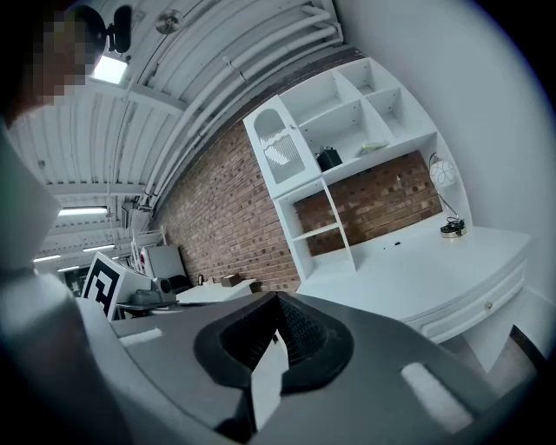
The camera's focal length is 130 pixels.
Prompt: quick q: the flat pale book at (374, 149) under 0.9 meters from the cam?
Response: Yes

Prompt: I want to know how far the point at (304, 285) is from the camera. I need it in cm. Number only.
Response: 66.8

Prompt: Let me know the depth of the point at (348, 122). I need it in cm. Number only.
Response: 66.6

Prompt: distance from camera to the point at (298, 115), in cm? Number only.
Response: 82.0

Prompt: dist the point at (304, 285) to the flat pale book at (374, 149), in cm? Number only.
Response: 76.6

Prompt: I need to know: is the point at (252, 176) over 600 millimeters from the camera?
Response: Yes

